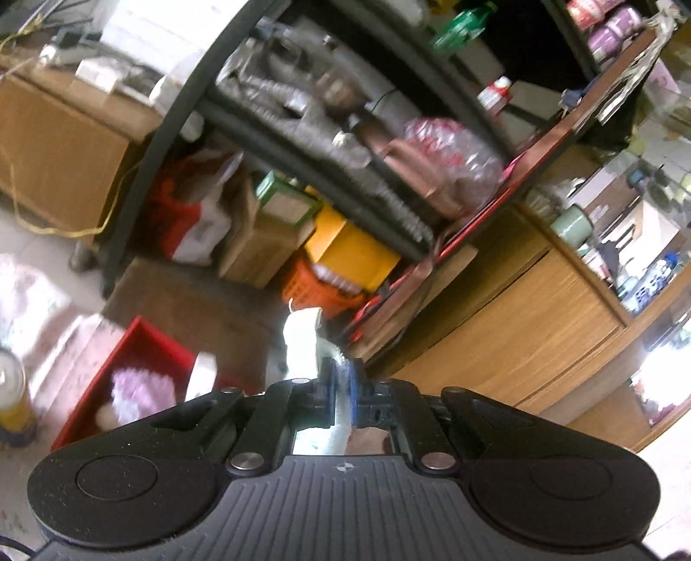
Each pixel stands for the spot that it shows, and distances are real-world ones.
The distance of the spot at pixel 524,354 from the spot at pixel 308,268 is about 549 millimetres.
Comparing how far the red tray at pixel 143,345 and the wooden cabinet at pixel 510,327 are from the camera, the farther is the wooden cabinet.
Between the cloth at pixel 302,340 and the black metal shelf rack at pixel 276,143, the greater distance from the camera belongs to the black metal shelf rack.
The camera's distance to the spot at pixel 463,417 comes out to 75 millimetres.
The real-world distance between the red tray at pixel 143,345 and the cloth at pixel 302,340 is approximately 273 millimetres.
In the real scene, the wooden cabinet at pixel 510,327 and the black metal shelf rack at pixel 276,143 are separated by 638 millimetres, point to point.
